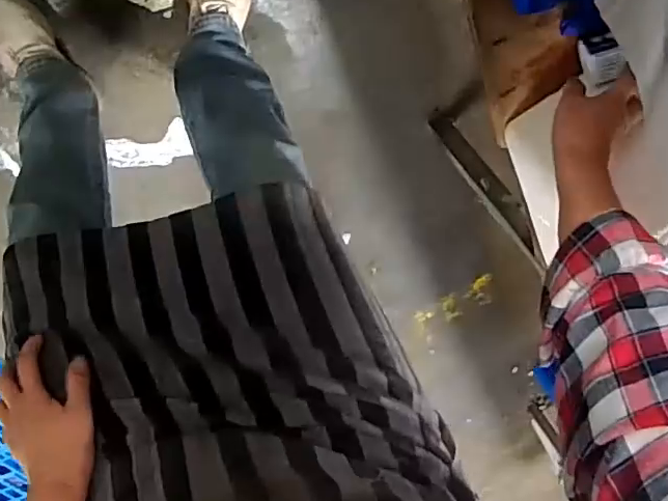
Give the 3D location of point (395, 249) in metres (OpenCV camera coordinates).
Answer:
(0.132, -0.001, 1.388)

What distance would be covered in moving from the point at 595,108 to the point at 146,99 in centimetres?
71.3

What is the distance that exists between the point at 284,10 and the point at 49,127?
1.318 ft

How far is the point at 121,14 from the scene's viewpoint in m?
0.86

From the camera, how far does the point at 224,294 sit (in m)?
0.56

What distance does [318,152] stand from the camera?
112.6 cm

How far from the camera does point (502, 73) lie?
0.60 metres

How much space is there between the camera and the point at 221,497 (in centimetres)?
39.8

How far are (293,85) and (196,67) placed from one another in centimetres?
24.5

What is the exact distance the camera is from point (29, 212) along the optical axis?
60.8cm

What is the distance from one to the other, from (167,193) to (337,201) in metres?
0.33

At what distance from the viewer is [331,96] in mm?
1067

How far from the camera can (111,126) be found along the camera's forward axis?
0.99 m

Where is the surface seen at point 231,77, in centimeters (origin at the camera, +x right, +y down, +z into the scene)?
(-13.2, -21.4, 78.0)

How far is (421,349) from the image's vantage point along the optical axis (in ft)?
5.44

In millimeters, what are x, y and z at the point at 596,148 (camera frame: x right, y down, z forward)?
(204, -75, 464)
